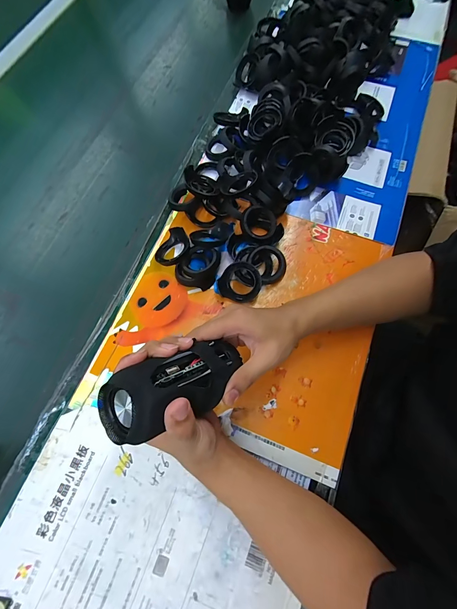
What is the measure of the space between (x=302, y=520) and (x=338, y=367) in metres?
0.20

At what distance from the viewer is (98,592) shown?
13.33 inches

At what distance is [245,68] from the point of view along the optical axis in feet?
1.97

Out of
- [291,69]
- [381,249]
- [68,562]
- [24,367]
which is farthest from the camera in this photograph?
[291,69]

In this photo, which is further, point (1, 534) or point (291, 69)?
point (291, 69)

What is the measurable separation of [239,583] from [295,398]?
0.22 meters

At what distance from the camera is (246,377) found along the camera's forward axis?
31.0cm

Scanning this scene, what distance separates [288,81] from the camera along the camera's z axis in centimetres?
56.3

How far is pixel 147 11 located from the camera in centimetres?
81.4

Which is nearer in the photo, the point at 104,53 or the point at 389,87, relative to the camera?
the point at 389,87

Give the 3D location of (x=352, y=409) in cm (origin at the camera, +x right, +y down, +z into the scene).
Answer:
(17.4, 14.9, 40.9)

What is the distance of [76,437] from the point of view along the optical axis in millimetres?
393

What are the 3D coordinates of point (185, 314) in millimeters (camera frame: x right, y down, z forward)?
(-67, 15, 450)

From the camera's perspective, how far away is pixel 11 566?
1.139 ft

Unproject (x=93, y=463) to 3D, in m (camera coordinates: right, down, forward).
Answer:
(-0.178, 0.210, 0.382)

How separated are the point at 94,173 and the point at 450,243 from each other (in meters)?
0.60

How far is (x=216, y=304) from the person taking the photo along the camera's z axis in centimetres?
45.6

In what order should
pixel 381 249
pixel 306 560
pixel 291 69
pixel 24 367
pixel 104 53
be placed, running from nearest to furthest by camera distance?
pixel 306 560 < pixel 24 367 < pixel 381 249 < pixel 291 69 < pixel 104 53

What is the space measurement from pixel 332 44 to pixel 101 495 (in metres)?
0.86

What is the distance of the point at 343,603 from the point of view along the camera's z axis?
0.28 metres

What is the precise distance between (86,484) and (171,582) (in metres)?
0.15

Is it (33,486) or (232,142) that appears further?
(232,142)
